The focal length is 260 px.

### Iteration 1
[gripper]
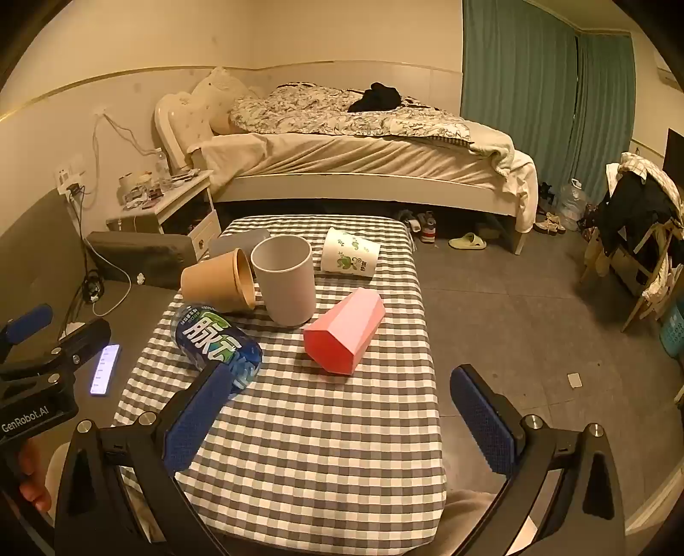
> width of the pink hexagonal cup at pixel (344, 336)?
~2.3 inches

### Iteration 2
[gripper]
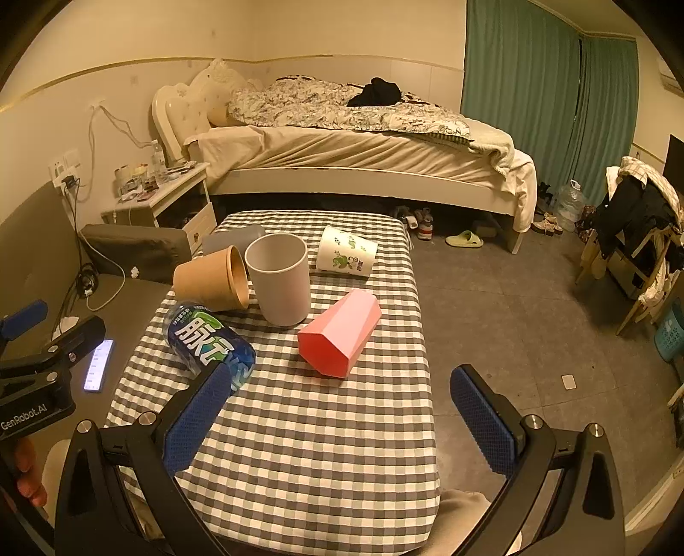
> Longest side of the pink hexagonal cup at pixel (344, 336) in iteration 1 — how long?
~4.2 inches
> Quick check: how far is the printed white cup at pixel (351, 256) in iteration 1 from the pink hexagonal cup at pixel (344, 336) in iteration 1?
~6.1 inches
